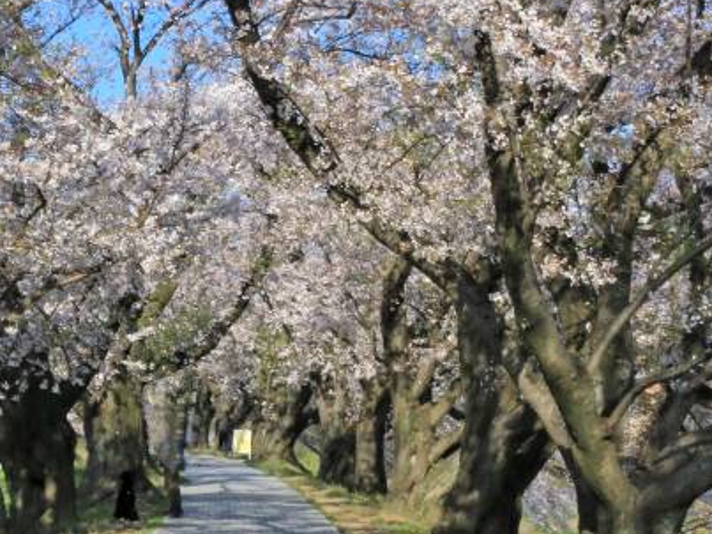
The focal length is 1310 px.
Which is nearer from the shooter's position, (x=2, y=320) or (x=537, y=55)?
(x=537, y=55)

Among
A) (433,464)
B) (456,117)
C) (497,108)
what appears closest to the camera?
(497,108)

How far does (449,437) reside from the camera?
1025 inches

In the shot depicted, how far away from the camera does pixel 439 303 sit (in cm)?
2644

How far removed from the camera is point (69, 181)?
14.7m

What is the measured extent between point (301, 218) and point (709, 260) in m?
9.23

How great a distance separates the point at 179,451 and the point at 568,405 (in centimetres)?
1752

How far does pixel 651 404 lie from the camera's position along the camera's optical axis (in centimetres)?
1895

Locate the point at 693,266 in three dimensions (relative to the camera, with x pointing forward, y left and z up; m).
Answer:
(13.28, -3.25, 0.03)

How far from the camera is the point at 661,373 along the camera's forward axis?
476 inches

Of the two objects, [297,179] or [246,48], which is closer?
[246,48]

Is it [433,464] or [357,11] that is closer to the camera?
[357,11]

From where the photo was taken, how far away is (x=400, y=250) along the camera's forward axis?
12.1m

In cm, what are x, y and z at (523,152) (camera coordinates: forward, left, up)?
(1129, -141, 97)

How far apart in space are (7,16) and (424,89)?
462 cm

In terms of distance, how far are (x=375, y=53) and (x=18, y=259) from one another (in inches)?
180

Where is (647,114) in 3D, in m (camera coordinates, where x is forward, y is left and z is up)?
(11.36, -2.44, 1.30)

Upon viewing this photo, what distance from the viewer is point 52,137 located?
45.2 ft

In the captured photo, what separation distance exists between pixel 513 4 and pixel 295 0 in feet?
10.5

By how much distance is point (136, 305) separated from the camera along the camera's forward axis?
1876 centimetres

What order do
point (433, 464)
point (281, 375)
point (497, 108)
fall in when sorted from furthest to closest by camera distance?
point (281, 375) > point (433, 464) > point (497, 108)

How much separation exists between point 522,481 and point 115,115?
812 centimetres

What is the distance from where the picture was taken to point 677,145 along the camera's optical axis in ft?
37.9
